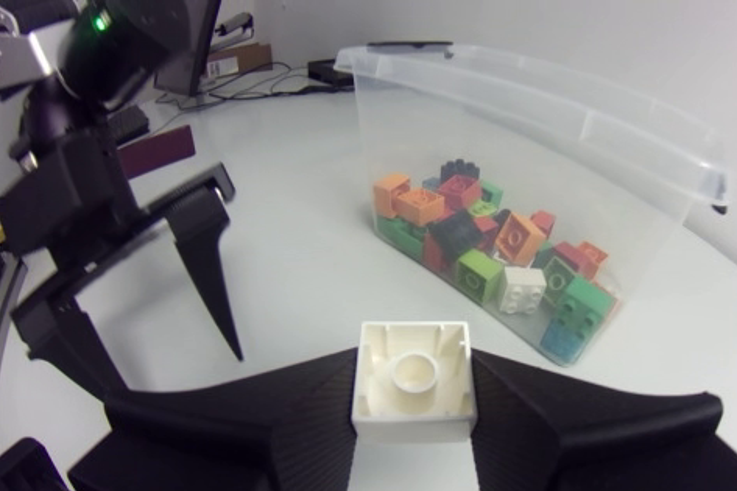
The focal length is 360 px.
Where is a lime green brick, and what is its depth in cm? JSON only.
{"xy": [480, 270], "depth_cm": 25.9}
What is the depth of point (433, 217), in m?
0.270
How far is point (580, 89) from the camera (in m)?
0.279
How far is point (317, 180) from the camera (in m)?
0.440
